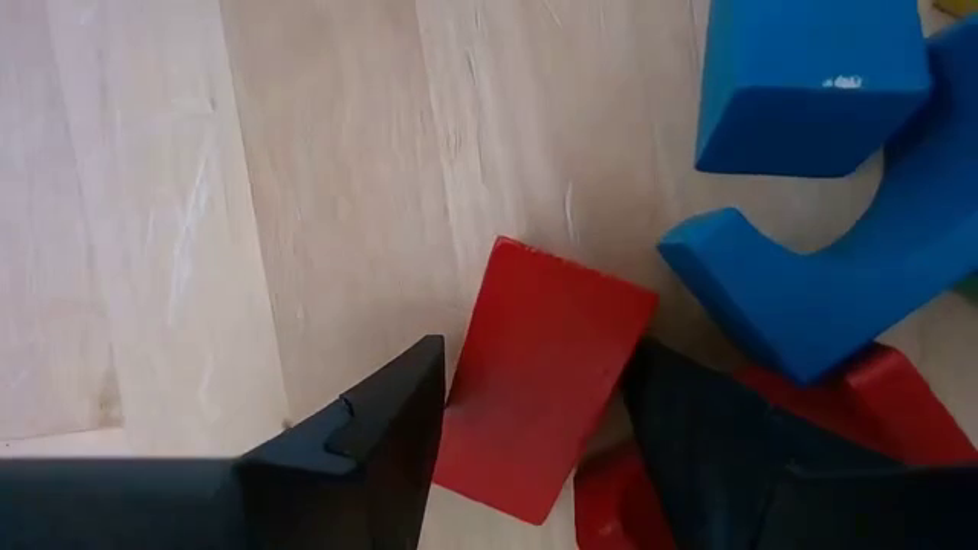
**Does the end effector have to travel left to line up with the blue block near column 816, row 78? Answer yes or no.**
No.

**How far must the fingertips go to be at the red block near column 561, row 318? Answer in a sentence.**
The distance from the fingertips to the red block near column 561, row 318 is 20 millimetres.

